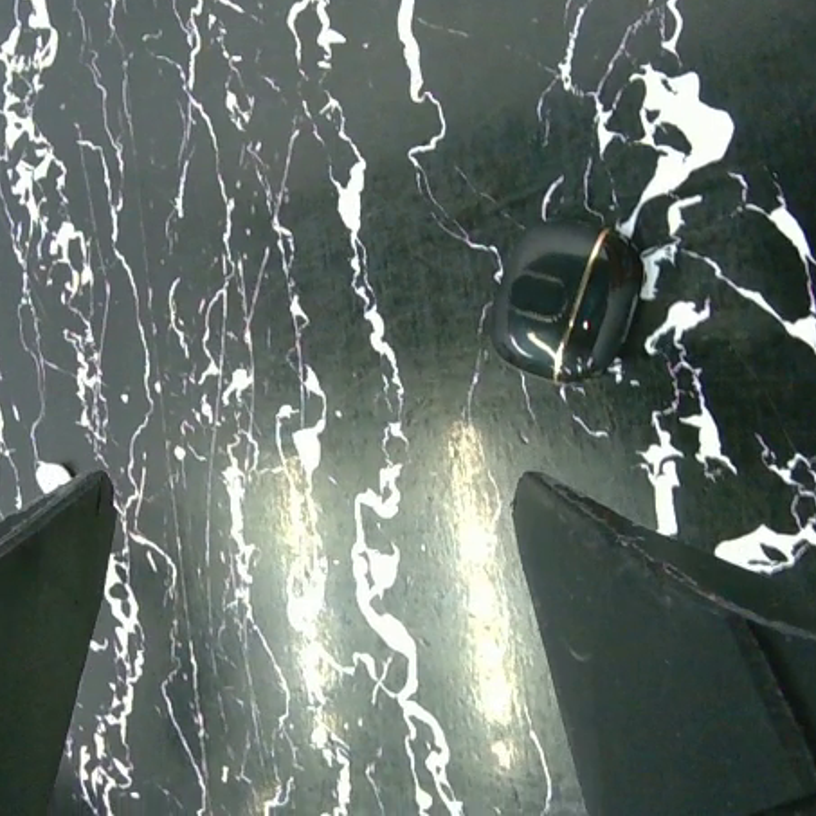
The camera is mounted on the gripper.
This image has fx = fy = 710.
Q1. Can I get the width of the black oval plastic charging case at column 571, row 276? Reply in plain English.
A1. The span of the black oval plastic charging case at column 571, row 276 from edge to edge is 43 millimetres.

Q2. Please tell me the depth of the black oval plastic charging case at column 571, row 276 as seen from the camera. Reply in plain English.
A2. The range from the camera to the black oval plastic charging case at column 571, row 276 is 228 millimetres.

